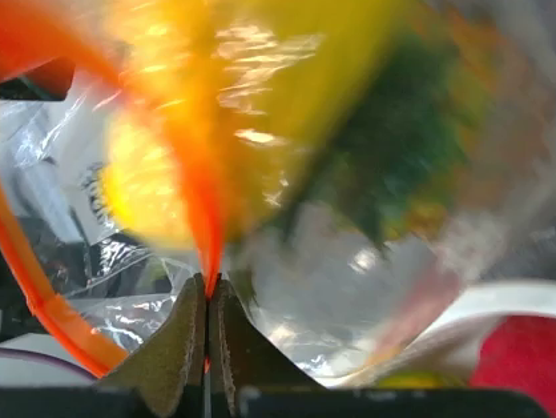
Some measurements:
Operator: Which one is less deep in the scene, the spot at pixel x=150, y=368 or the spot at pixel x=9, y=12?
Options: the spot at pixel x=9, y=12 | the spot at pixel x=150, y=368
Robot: the spot at pixel x=150, y=368
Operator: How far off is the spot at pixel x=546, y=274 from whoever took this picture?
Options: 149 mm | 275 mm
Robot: 275 mm
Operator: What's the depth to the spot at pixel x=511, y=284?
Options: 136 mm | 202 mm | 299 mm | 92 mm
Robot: 202 mm
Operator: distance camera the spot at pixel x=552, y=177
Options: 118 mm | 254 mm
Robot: 254 mm
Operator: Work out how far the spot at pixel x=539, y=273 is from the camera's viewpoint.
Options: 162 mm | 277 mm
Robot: 277 mm
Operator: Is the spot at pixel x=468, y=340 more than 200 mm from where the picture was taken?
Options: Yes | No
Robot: Yes
